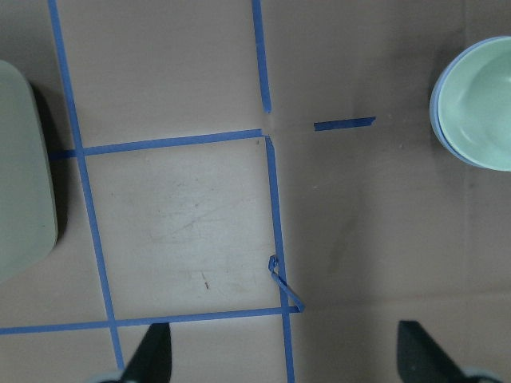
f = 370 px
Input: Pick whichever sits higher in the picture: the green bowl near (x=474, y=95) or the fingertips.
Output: The green bowl near (x=474, y=95).
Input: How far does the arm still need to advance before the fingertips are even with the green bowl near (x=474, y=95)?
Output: Approx. 0.28 metres.
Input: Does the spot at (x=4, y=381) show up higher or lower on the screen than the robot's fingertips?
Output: Lower.
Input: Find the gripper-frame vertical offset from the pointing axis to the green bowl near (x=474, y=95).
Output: 0.14 metres up.
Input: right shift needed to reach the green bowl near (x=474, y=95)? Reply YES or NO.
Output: YES.
